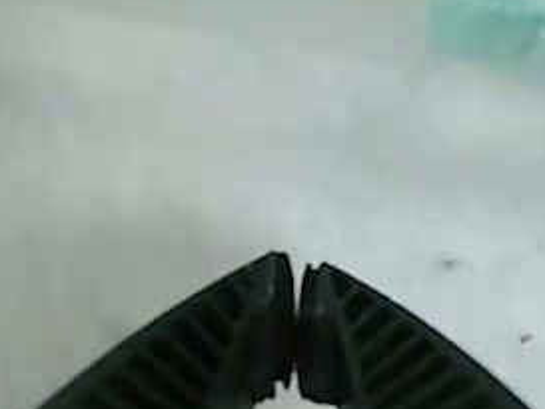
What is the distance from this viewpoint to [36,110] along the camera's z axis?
193 mm

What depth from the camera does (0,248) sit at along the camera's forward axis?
18.6 centimetres

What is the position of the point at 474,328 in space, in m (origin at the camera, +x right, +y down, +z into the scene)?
(0.041, 0.025, 0.179)

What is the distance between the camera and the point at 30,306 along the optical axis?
0.183 metres

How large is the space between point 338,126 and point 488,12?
47 millimetres

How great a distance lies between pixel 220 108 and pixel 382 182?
38 millimetres

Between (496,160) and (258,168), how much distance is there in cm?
5.0

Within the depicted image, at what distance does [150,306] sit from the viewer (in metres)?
0.182

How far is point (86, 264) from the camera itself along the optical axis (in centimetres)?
18.4

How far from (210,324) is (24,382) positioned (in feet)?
0.222

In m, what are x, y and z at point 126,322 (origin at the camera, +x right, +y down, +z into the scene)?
(-0.028, 0.023, 0.181)

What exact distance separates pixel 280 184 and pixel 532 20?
0.205ft

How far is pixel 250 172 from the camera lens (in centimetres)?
18.9

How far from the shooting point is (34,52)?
0.641ft

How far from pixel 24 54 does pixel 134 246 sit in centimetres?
4.8

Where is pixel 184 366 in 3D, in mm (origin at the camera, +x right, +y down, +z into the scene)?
(-11, 20, 116)

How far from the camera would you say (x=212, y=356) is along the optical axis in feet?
0.391

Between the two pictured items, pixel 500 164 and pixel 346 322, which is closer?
pixel 346 322

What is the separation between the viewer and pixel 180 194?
0.616 ft
